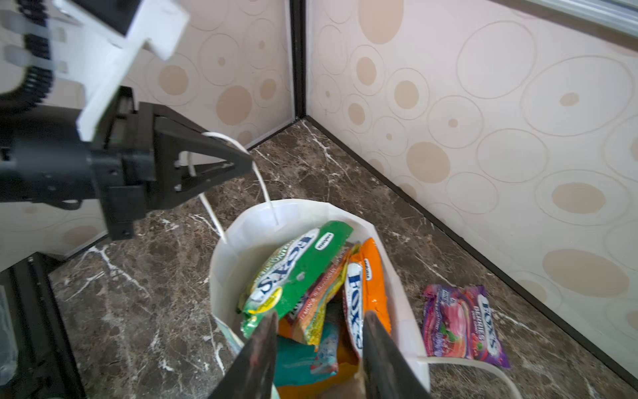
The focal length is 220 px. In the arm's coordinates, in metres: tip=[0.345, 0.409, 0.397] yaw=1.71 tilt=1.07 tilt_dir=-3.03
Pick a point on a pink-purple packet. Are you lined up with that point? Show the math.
Pink-purple packet: pixel (463, 324)
Going straight down, the gripper lands at: (310, 346)
Error right in the image ≈ 0.283 m
Error up in the image ≈ 0.037 m
Image right, in the arm's axes = (cos(yaw), sin(yaw)) = (cos(1.71), sin(1.71)) = (-0.139, 0.990)
Image up, in the arm's axes = (-sin(yaw), cos(yaw)) = (-0.990, -0.139)
Move = error right · image right + error up · image up = 0.283 · (-0.139, 0.990) + 0.037 · (-0.990, -0.139) = (-0.076, 0.275) m
Target = tip + move = (0.345, 0.409) + (-0.076, 0.275) = (0.269, 0.684) m
Distance to move = √((-0.076)² + 0.275²) = 0.285 m
Lined up (within 0.02 m)? 0.285 ≥ 0.02, so no
